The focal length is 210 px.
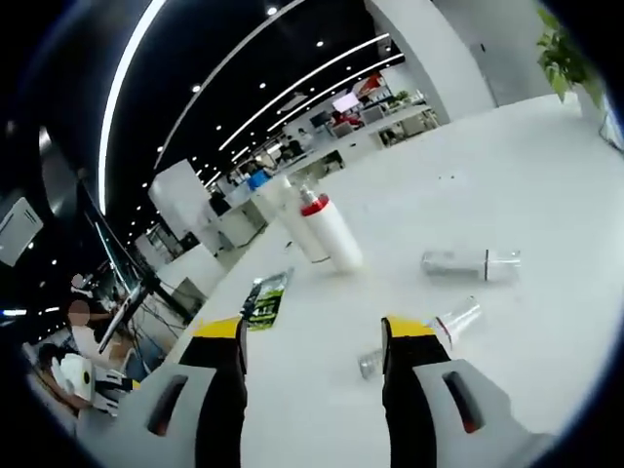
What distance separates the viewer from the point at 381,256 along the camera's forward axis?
0.315 meters

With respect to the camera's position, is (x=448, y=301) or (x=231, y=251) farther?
(x=231, y=251)

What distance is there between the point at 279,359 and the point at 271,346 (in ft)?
0.112

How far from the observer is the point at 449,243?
0.802ft

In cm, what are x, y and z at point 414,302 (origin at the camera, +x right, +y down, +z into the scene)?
(11.9, 8.5, 21.0)

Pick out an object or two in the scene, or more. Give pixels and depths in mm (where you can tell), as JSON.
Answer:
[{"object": "red collar", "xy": [315, 206], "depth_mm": 279}, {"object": "person", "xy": [83, 331]}]

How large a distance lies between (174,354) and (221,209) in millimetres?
3590

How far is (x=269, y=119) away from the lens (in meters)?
4.978

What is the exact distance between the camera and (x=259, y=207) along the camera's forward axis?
312.7cm

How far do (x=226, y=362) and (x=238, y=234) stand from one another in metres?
3.908

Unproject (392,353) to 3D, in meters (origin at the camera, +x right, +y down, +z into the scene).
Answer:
(0.036, 0.056, 0.076)

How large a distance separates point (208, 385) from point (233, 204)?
3.676 m

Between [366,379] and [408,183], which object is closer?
[366,379]

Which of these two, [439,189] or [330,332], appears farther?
[439,189]

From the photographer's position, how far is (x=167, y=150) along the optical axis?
346.7 cm

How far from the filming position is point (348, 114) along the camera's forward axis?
4139 millimetres

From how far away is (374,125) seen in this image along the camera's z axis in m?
2.492

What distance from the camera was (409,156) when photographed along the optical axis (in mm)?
639
